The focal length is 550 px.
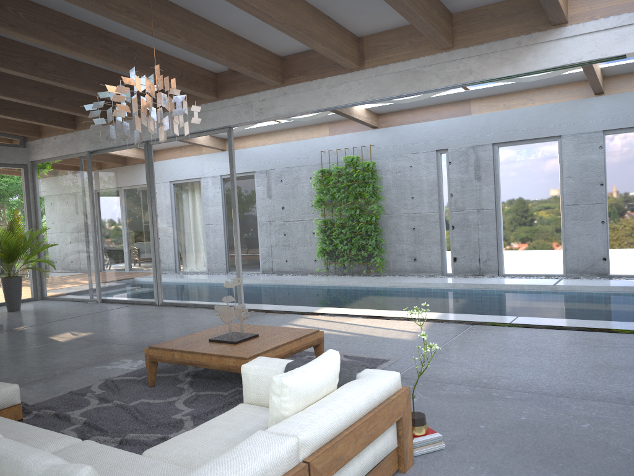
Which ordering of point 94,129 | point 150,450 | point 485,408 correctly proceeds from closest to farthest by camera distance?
1. point 150,450
2. point 485,408
3. point 94,129

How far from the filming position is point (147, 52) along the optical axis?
22.8ft

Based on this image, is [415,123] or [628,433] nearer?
[628,433]

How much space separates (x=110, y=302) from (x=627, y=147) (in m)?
9.30

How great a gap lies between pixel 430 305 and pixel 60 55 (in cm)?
613

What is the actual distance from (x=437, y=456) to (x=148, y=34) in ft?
15.9

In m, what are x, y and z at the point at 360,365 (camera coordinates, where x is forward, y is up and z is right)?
(2.93, -0.68, 0.23)

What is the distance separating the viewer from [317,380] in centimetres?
253

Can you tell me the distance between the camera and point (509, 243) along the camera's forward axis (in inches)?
402

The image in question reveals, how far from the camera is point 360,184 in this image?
11512mm

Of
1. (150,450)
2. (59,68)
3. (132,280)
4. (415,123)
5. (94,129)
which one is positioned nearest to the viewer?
(150,450)

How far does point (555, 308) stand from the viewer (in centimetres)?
726

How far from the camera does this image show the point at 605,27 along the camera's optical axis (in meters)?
5.34

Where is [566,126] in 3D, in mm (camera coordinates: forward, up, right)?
(9490, 1921, 4318)

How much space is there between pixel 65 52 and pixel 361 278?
22.8ft

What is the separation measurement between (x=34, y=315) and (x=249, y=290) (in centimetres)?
384

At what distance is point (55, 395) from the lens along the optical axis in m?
4.54

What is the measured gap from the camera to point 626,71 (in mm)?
8947

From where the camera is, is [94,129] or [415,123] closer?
[94,129]

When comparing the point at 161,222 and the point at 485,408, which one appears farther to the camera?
the point at 161,222

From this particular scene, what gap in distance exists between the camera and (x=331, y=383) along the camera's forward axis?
262cm

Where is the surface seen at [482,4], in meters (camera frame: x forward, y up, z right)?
(5.90, 2.51, 1.78)

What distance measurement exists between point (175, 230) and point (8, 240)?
10.1 ft
